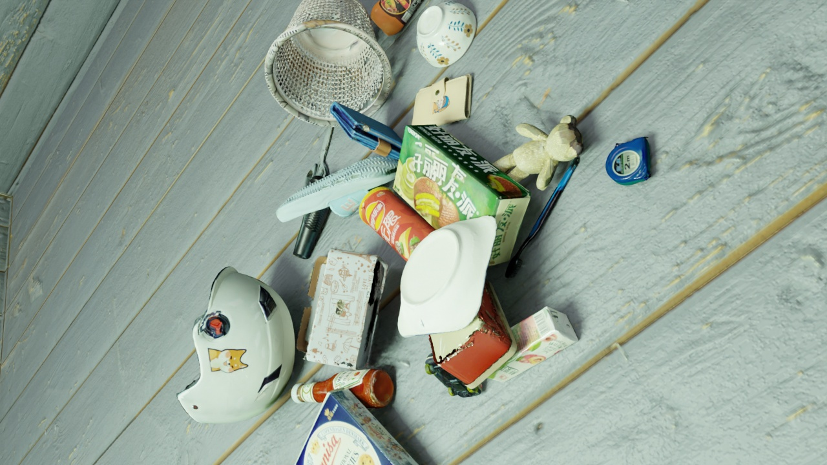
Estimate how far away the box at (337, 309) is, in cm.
98.4
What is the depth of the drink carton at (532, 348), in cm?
75.5
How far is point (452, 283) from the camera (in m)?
0.750
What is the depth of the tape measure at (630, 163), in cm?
73.8
